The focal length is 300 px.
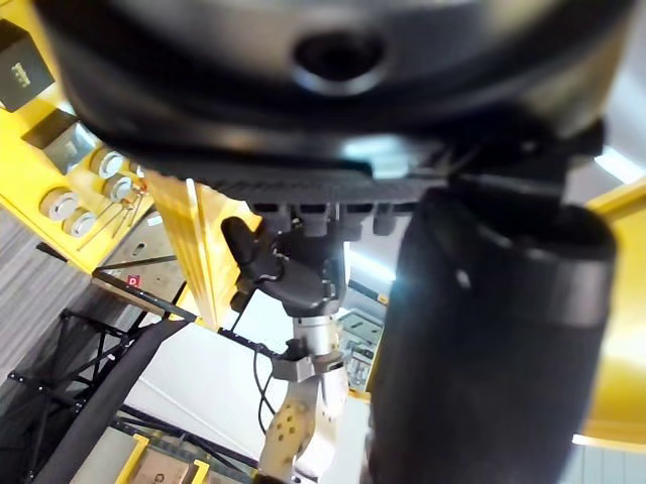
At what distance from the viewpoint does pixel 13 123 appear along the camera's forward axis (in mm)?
606

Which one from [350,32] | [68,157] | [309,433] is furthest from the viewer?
[68,157]

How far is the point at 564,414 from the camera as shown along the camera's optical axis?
43mm

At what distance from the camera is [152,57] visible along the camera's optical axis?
0.042m

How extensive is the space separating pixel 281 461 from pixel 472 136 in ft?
1.108

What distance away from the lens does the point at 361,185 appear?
0.062 meters

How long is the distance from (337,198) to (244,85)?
3.3cm

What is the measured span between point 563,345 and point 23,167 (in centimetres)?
101.2

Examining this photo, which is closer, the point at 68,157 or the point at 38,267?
the point at 68,157

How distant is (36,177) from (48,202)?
0.071 metres

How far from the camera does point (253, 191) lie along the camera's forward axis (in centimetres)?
7.1

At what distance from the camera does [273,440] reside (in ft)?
1.010

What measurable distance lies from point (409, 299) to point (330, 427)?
11.80 inches

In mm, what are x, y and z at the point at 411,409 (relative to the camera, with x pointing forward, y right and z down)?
(54, 13, 27)

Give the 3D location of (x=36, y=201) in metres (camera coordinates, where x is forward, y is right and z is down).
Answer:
(0.757, -0.766, -0.148)

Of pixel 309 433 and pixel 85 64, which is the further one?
pixel 309 433

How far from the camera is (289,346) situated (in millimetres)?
316

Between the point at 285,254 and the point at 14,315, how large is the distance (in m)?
1.535

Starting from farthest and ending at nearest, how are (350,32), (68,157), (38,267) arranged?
(38,267) > (68,157) > (350,32)

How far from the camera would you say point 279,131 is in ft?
0.162

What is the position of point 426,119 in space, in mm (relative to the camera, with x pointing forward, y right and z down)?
(47, 14, -22)

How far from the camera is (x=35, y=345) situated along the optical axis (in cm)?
140.4

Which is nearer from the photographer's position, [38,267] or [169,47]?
[169,47]
